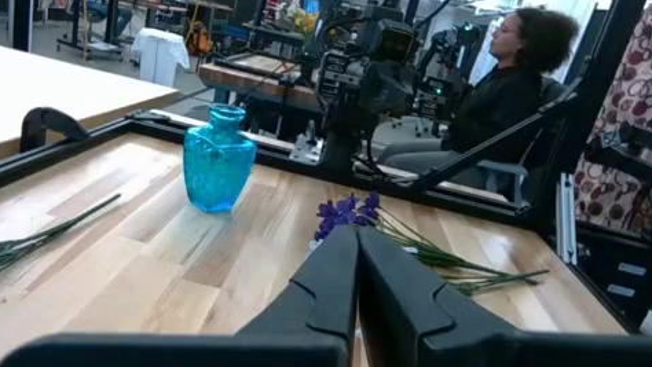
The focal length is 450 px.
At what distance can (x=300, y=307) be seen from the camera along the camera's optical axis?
2.61 inches

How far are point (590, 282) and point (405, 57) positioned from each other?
0.400 m

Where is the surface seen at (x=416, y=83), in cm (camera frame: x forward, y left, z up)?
(58.0, -11.7, 13.1)

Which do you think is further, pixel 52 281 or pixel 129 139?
pixel 129 139

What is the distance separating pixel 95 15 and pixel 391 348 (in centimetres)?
601.5

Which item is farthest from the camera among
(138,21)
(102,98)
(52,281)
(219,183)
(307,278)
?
(138,21)

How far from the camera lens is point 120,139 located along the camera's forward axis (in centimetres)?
71.6

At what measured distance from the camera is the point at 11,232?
0.413 m

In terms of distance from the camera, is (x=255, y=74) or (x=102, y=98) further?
(x=255, y=74)

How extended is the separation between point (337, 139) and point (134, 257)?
415 mm

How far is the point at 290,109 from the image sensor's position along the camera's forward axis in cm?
170.6

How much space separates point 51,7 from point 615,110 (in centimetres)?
560.9

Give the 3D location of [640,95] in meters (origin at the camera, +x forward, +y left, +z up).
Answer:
(2.929, -2.075, 0.583)

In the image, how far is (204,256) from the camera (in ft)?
1.501

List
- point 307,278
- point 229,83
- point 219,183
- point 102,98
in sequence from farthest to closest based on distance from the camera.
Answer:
point 229,83
point 102,98
point 219,183
point 307,278

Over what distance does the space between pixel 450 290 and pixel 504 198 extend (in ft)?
2.735

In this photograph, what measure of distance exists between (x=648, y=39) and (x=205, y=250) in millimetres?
3587

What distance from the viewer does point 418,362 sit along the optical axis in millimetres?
63

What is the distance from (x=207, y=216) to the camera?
539 mm

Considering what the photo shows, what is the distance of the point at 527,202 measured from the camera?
79.2 cm

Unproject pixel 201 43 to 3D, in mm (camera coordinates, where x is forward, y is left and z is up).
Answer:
(5184, 1470, 1658)

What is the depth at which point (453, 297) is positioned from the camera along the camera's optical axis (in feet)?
0.230

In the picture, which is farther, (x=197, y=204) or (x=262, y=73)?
(x=262, y=73)
